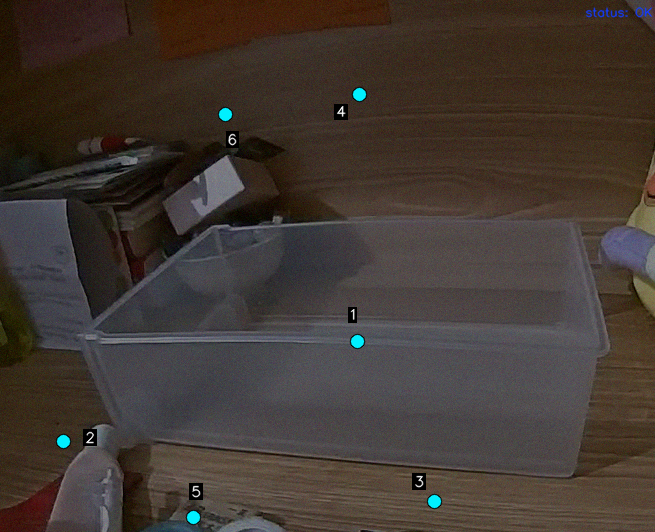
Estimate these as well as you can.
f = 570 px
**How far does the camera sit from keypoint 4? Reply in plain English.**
Keypoint 4 sits about 46.4 centimeters away.

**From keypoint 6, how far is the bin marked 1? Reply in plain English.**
Roughly 33.3 centimeters.

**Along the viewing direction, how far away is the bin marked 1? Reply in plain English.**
Looks like 24.0 centimeters.

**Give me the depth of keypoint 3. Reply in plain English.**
24.0 centimeters, roughly.

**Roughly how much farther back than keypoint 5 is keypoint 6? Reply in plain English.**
Approximately 26.7 centimeters.

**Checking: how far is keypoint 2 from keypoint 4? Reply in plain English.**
About 34.7 centimeters, straight-line.

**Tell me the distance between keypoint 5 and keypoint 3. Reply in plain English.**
The distance is about 11.2 centimeters.

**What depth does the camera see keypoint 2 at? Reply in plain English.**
Keypoint 2 sits about 33.1 centimeters away.

